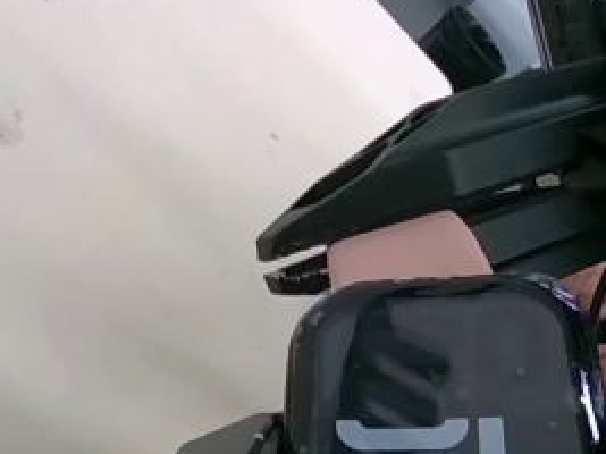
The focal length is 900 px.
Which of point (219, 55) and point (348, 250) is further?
point (219, 55)

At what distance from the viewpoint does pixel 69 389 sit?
23.4 cm

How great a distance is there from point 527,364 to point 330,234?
51 mm

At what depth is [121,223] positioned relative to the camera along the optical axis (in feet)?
0.971

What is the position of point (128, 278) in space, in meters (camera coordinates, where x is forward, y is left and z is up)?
(0.281, 0.053, -0.016)

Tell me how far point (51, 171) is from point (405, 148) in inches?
7.18

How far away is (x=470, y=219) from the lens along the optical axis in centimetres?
13.5

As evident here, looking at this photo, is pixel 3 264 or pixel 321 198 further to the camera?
pixel 3 264

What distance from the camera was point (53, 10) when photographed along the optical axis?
13.62 inches

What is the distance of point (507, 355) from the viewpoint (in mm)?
92

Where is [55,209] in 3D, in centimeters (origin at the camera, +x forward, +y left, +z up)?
(27.8, 7.4, 0.4)

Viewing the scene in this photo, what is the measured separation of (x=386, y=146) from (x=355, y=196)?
11 mm

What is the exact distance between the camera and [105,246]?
283 millimetres

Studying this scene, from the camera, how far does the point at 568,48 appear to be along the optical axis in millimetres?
178

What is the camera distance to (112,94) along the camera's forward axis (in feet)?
1.114

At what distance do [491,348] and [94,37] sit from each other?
293mm

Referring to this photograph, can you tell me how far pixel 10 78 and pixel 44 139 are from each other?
24mm

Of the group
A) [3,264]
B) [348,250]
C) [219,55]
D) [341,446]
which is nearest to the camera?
[341,446]

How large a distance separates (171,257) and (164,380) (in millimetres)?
54

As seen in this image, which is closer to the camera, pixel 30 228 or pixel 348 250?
pixel 348 250

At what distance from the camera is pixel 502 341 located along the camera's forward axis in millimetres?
93

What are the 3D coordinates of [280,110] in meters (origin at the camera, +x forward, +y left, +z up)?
(0.436, 0.010, 0.054)

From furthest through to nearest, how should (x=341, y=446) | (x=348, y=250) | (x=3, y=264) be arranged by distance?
(x=3, y=264)
(x=348, y=250)
(x=341, y=446)
